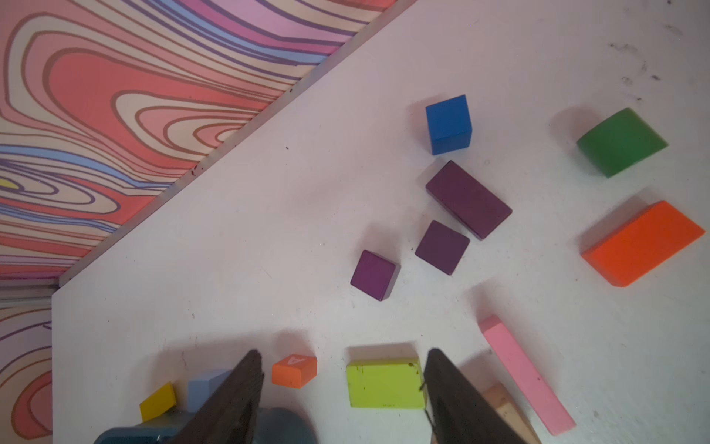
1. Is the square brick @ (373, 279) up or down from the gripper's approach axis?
Down.
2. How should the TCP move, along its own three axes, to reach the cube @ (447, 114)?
Right by 83 mm, then up by 70 mm, then forward by 153 mm.
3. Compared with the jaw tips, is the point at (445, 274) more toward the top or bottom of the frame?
Top.
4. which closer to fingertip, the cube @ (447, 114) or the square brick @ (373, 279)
The square brick.
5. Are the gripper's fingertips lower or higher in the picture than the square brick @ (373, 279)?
Lower.
